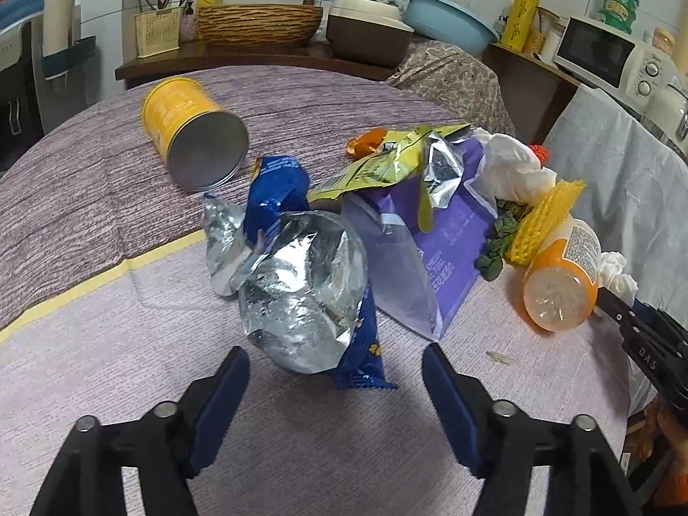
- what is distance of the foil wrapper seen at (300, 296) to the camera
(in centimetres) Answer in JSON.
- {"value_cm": 12.9}
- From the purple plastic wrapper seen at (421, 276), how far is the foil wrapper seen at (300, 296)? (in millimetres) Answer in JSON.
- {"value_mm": 63}
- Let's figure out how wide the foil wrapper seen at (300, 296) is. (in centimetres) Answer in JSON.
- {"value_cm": 5.2}
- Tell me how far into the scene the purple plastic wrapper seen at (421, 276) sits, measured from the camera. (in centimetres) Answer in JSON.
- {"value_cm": 15.1}
